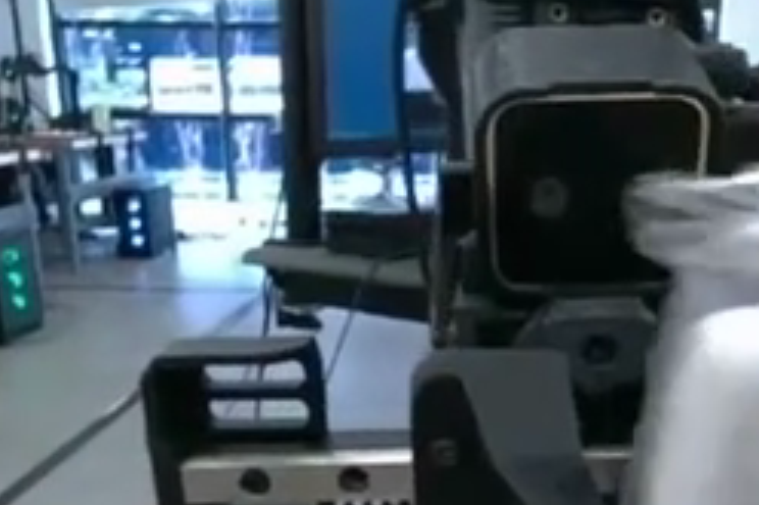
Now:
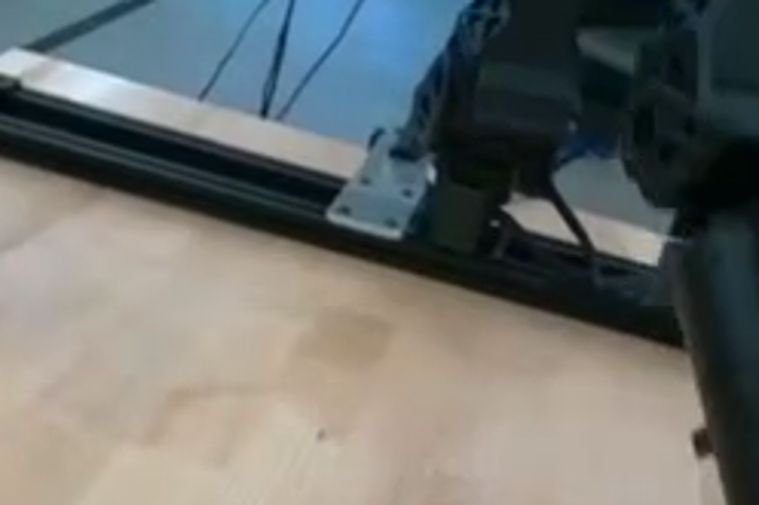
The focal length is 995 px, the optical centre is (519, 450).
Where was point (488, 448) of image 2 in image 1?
out of view
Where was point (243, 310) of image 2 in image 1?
out of view
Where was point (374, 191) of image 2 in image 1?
out of view
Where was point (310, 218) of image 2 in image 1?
out of view
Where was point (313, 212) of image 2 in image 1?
out of view
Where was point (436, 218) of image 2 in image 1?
out of view
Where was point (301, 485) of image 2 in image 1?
out of view
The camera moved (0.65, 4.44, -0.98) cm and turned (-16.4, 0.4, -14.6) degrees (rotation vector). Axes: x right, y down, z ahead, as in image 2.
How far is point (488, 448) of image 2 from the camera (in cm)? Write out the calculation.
Same point in image 1: out of view, so can't triangulate
Depth ≈ 52.0 cm
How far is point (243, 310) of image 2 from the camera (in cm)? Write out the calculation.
Same point in image 1: out of view, so can't triangulate
Depth ≈ 56.5 cm
